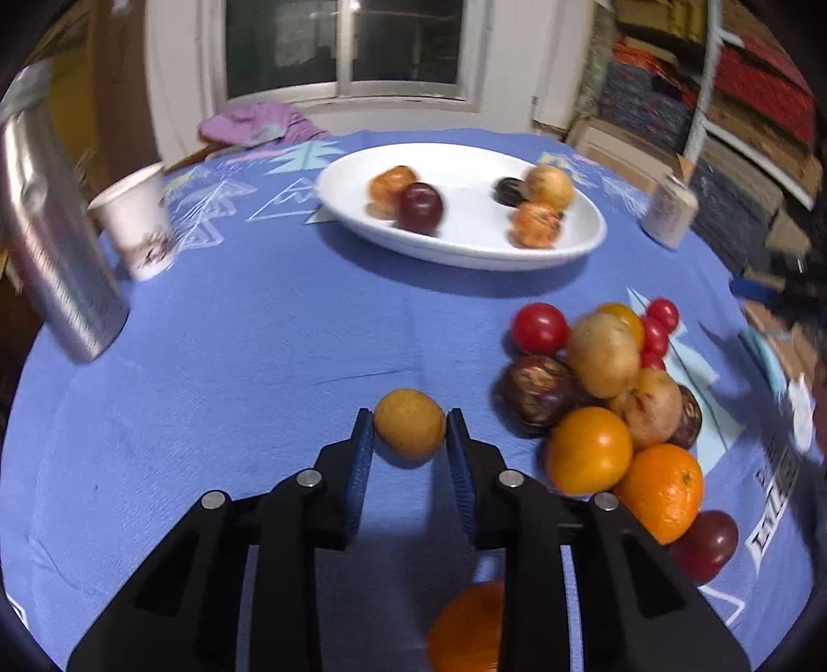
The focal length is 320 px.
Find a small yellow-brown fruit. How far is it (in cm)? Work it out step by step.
Pixel: (409, 421)
Edge pixels: (384, 396), (436, 449)
Apparent size = sqrt((436 - 384)^2 + (449 - 396)^2) = 74 px
True size: about 2.8 cm
Distance from the camera = focal length * true size / apparent size = 320 * 2.8 / 74 = 12.1 cm
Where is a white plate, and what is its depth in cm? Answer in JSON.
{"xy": [472, 234], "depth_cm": 24.1}
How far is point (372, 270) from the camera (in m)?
0.211
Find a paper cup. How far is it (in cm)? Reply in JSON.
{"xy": [150, 229], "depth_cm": 17.9}
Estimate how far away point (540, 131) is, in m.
1.234
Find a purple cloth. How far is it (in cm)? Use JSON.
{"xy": [251, 124], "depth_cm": 74.2}
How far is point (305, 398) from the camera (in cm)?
14.6
